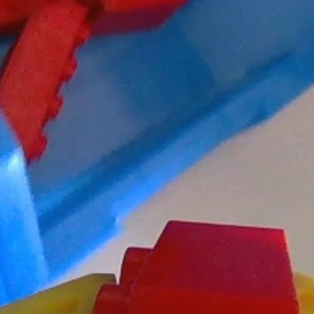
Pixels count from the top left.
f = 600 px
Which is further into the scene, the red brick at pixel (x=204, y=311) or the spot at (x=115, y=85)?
the spot at (x=115, y=85)
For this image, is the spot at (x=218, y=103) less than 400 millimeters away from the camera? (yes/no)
yes
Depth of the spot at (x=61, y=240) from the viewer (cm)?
about 18.4 centimeters
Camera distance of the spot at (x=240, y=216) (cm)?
about 27.6 centimeters
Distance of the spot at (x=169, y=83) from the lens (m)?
about 0.270 meters
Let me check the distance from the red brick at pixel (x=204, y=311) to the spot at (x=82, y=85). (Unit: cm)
about 19.3 centimeters
